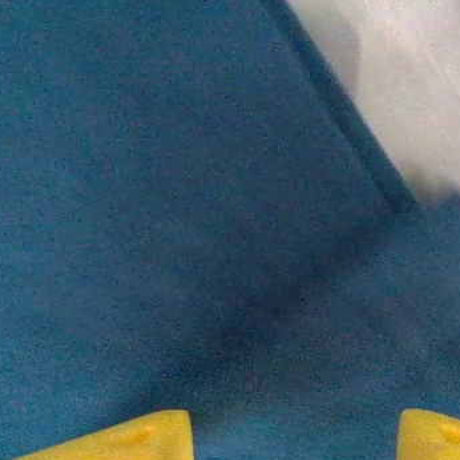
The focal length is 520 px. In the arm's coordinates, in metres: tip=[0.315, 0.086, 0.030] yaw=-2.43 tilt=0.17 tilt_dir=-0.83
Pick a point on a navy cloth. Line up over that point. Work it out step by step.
Navy cloth: at (136, 210)
Where the gripper would land: (296, 385)
Error right in the image ≈ -0.030 m
Error up in the image ≈ 0.038 m
Image right, in the arm's axes = (cos(yaw), sin(yaw)) = (cos(-2.43), sin(-2.43)) = (-0.757, -0.653)
Image up, in the arm's axes = (-sin(yaw), cos(yaw)) = (0.653, -0.757)
Move = error right * image right + error up * image up = -0.030 * (-0.757, -0.653) + 0.038 * (0.653, -0.757) = (0.048, -0.009) m
New position = tip + move = (0.315, 0.086) + (0.048, -0.009) = (0.363, 0.077) m
Length of the move = sqrt(0.048^2 + (-0.009)^2) = 0.049 m
Lined up before moving (within 0.02 m)? 0.049 >= 0.02, so no
